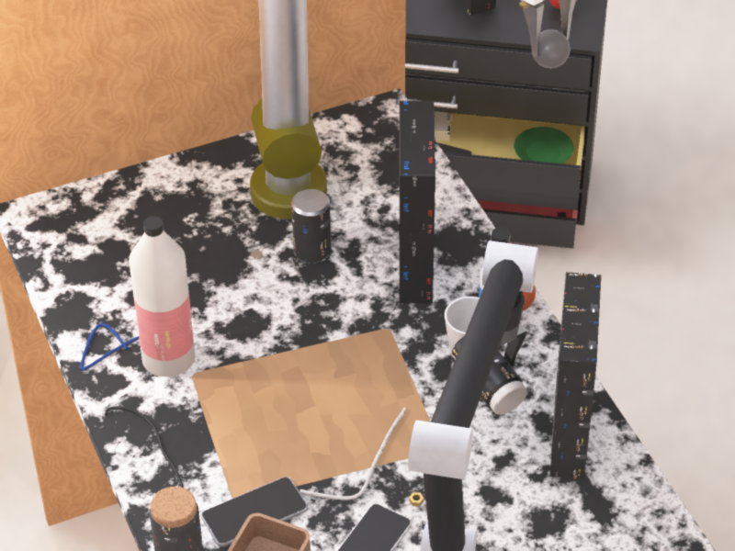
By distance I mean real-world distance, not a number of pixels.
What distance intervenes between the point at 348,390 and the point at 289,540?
330mm

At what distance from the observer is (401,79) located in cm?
384.5

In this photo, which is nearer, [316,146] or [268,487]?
[268,487]

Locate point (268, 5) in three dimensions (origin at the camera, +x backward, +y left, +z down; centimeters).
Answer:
(-331.3, 16.1, -43.8)

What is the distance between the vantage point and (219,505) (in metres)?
3.155

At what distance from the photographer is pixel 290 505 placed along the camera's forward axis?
3154mm

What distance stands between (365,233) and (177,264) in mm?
489

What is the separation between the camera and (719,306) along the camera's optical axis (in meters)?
4.737

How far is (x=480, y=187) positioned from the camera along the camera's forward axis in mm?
4792

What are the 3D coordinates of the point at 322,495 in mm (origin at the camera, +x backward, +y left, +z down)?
(-3171, 71, 342)

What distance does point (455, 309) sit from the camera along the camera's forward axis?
10.949 feet

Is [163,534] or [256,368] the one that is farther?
[256,368]

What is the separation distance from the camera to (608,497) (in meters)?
3.171

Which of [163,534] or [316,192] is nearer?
[163,534]

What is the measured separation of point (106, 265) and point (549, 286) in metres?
1.531

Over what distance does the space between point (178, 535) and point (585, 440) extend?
0.639 meters

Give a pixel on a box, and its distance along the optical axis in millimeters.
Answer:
[575,375], 3024 millimeters

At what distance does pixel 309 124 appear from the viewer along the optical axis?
3.524m
